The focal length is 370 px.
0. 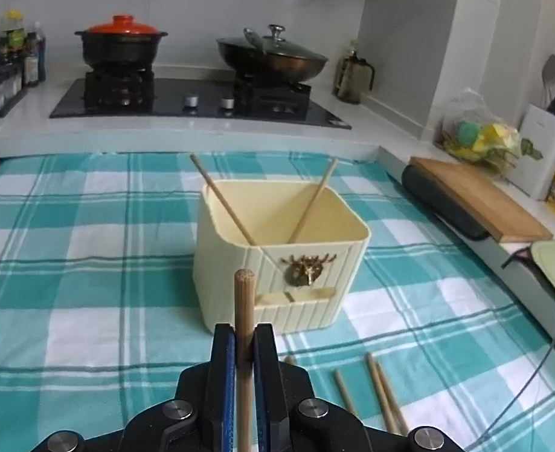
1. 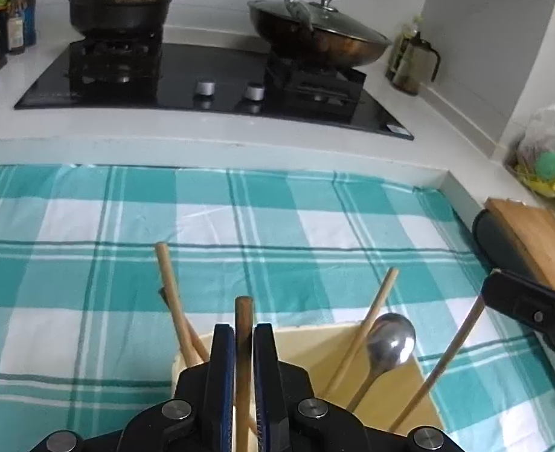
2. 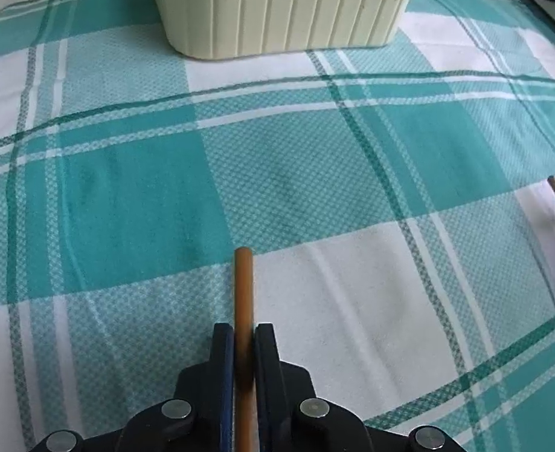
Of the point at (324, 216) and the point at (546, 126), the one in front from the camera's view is the point at (324, 216).
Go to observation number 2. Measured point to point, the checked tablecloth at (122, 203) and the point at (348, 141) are 11 cm apart.
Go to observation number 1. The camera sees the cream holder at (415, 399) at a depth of 21 cm.
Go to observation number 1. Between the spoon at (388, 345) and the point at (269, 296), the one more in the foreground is the spoon at (388, 345).
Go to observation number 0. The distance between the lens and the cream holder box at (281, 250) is 33 cm.
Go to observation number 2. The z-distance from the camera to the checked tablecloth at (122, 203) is 15 cm.
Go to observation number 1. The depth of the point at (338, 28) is 63 cm.
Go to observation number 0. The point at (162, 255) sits 47 cm from the camera.
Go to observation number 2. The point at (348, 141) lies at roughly 18 cm from the camera.
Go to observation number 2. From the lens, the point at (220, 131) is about 17 cm away.
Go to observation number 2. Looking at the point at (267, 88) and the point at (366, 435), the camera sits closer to the point at (366, 435).
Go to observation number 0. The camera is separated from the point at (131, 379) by 31 cm.
